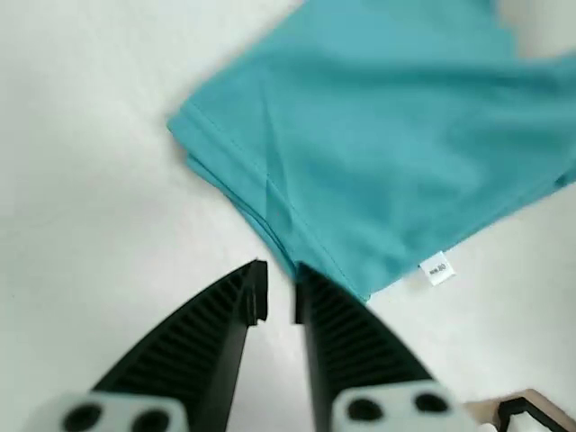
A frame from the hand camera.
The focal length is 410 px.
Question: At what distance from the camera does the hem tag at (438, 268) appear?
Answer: ~225 mm

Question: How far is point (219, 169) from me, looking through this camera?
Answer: ~228 mm

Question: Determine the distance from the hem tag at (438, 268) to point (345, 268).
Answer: ~51 mm

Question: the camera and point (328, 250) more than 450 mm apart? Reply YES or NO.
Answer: NO

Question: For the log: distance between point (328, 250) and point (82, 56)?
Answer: ~173 mm

